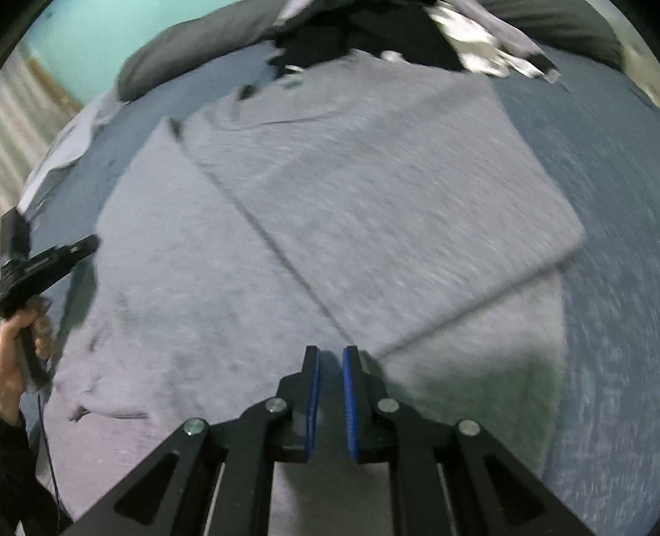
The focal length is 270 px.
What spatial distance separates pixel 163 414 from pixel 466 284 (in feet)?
0.623

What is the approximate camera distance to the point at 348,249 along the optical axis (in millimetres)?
144

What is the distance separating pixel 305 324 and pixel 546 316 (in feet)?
0.427

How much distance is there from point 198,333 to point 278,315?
0.055 meters

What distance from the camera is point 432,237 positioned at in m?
0.135

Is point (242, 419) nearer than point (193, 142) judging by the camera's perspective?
Yes

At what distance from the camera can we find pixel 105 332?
0.552 ft

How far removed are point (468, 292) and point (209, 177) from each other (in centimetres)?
21.4

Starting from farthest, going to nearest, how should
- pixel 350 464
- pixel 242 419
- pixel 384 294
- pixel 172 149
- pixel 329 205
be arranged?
pixel 172 149
pixel 329 205
pixel 384 294
pixel 350 464
pixel 242 419

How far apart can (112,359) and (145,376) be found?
0.054 m

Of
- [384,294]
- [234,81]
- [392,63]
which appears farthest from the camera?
[234,81]

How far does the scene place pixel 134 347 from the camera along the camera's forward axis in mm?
152

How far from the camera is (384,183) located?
0.160m

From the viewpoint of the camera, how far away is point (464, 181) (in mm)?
148

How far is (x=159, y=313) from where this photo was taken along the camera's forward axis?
0.521 feet

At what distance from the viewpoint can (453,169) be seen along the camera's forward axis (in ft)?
0.508

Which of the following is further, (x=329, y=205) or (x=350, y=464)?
(x=329, y=205)

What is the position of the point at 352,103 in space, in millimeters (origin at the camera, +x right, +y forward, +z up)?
(21, 220, 160)

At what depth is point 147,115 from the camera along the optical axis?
0.475m

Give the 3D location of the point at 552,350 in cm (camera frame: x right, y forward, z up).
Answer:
(11.2, 9.2, -3.9)

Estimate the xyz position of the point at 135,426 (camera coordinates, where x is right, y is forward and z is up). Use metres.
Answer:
(-0.138, 0.122, -0.108)

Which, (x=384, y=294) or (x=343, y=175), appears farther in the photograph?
(x=343, y=175)

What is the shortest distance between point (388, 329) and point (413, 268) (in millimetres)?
35
